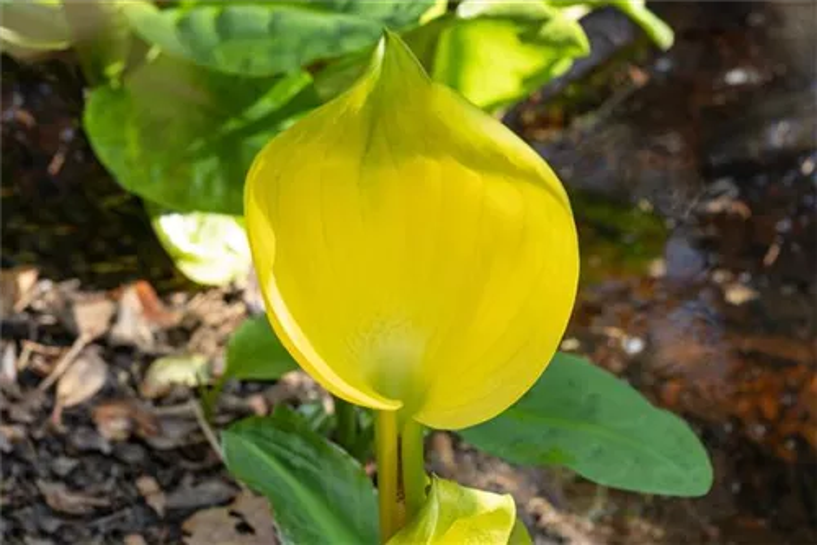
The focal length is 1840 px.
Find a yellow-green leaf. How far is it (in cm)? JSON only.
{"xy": [203, 245], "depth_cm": 89.6}
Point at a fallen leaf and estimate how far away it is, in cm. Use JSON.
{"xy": [69, 498], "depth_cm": 80.1}
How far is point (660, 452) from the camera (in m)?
0.73
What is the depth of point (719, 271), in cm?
99.5
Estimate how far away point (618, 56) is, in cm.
119.3
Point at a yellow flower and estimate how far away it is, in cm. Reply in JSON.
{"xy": [412, 248], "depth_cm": 58.7}
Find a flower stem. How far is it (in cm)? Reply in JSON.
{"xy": [412, 467], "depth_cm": 63.1}
